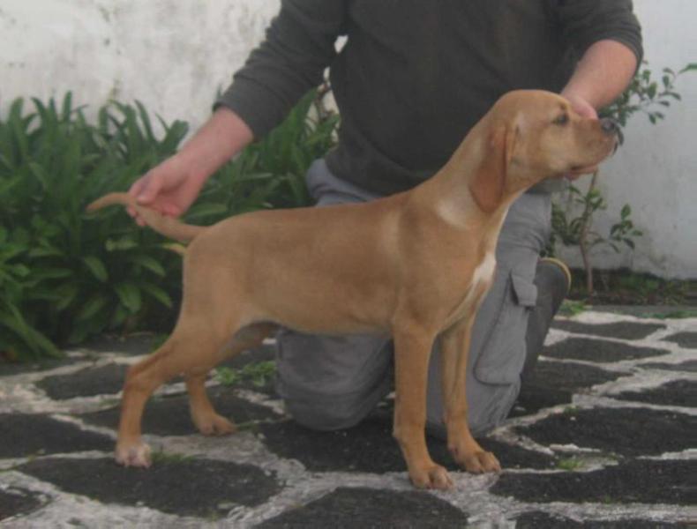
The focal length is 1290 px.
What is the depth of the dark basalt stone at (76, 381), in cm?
475.8
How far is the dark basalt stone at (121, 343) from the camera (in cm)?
555.9
